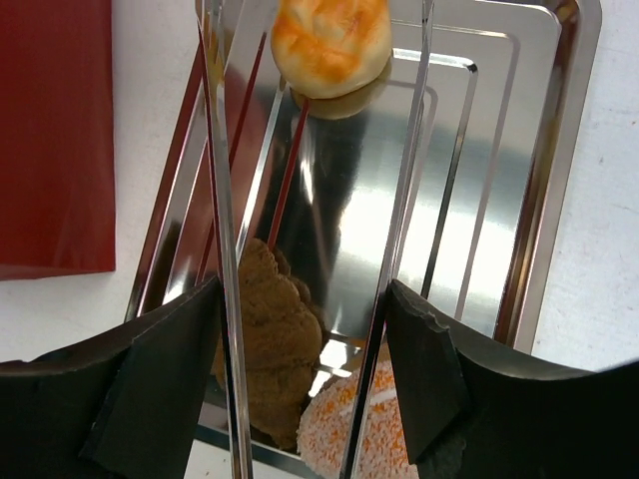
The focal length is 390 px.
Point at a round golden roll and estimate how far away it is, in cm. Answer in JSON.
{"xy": [329, 45], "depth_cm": 23.2}
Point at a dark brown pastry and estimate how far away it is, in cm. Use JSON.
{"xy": [270, 329], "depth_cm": 21.8}
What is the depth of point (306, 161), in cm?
27.2
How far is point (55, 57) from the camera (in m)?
0.236
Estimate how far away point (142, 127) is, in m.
0.296
